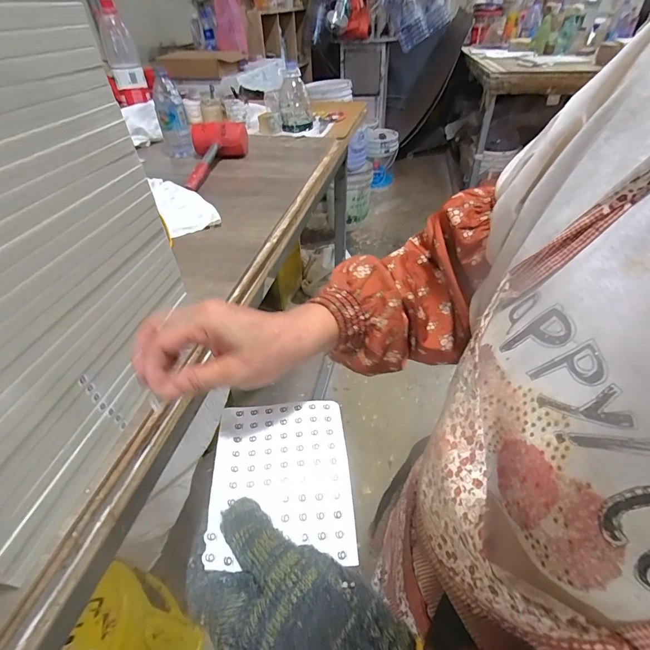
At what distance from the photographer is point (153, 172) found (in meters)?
0.84

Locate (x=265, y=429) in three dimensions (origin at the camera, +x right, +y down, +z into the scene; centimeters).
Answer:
(-4.7, 8.3, 29.1)

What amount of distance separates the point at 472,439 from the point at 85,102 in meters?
0.35

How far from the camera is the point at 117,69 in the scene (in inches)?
39.51

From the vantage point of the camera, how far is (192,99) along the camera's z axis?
1181 millimetres

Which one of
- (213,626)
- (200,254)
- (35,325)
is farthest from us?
(200,254)

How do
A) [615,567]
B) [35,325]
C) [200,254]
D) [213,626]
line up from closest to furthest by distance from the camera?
[615,567]
[213,626]
[35,325]
[200,254]

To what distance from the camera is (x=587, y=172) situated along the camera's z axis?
198mm

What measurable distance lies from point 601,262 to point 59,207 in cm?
32.8

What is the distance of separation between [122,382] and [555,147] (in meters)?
0.37

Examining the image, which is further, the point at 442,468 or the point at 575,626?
the point at 442,468

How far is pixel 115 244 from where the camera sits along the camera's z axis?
0.31 meters

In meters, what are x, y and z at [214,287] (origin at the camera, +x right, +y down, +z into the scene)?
(-0.156, -0.053, 0.520)

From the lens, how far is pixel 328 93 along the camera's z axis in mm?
2200

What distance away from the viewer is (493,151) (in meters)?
2.21

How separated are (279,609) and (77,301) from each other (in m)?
0.25

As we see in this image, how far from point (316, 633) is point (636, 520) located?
0.15m

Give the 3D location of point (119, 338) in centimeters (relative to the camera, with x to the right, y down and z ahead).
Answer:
(-18.3, 1.2, 32.8)

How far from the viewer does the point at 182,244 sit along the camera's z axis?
611mm

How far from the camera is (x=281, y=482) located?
0.858ft

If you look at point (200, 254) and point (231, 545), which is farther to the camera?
point (200, 254)

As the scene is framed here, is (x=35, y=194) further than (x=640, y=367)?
Yes

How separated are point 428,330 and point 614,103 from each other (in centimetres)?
19.2
